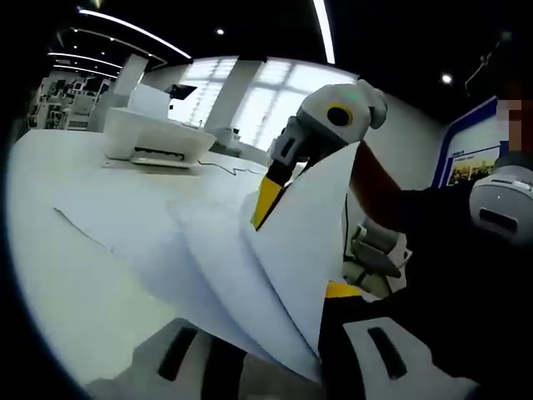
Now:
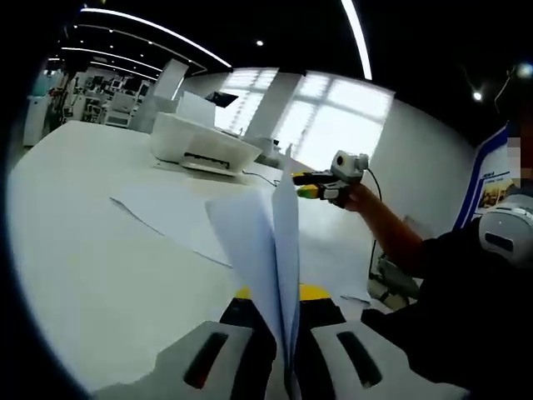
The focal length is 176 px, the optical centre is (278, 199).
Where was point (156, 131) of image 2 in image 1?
[107, 128]
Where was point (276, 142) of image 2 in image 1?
[236, 131]
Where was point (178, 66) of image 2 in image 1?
[138, 61]
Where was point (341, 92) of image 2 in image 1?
[301, 77]
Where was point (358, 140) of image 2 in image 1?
hidden
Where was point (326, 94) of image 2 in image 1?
[287, 80]
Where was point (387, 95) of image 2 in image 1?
[349, 78]
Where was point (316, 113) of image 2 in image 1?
[276, 99]
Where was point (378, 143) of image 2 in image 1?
hidden
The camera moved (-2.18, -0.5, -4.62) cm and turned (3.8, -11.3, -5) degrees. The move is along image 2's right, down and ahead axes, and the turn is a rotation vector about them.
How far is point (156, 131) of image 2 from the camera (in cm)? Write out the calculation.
Match in image 1: (107, 128)
Lens distortion: too large to triangulate
Depth ≈ 46.7 cm
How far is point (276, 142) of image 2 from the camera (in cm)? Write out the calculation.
Match in image 1: (236, 131)
Lens distortion: too large to triangulate
Depth ≈ 275.9 cm
